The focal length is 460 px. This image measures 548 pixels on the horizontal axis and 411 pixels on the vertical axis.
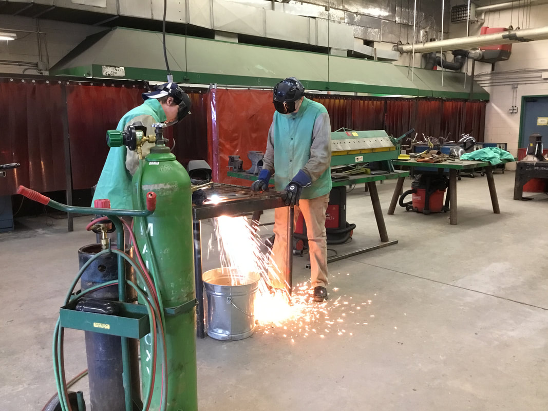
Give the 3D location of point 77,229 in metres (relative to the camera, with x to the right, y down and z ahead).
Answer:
(-2.52, 0.31, 5.89)

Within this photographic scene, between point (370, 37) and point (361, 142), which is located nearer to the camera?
point (361, 142)

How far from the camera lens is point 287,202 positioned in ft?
10.2

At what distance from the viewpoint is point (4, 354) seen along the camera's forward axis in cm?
269

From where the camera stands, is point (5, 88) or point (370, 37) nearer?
point (5, 88)

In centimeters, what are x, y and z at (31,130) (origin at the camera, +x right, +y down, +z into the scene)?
(-308, -96, 583)

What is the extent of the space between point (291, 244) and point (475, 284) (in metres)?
1.67

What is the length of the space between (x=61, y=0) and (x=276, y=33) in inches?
145

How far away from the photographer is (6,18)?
6.25 metres

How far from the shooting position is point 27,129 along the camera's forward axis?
19.0 feet

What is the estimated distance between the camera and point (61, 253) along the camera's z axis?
15.7ft

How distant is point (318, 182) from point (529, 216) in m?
4.61

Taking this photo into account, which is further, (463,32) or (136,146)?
(463,32)

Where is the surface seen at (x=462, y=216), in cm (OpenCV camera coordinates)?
(270, 15, 655)

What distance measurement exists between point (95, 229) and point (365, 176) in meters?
3.51

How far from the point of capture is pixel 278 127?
350 centimetres

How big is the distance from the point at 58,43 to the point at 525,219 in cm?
712

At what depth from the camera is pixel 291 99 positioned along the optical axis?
10.5 feet

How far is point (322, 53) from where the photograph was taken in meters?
9.15

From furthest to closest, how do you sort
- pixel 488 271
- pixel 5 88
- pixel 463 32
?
pixel 463 32 > pixel 5 88 > pixel 488 271

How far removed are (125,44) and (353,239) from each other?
403 cm

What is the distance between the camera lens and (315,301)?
3438mm

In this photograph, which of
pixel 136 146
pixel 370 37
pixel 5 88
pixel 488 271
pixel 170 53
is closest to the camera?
pixel 136 146
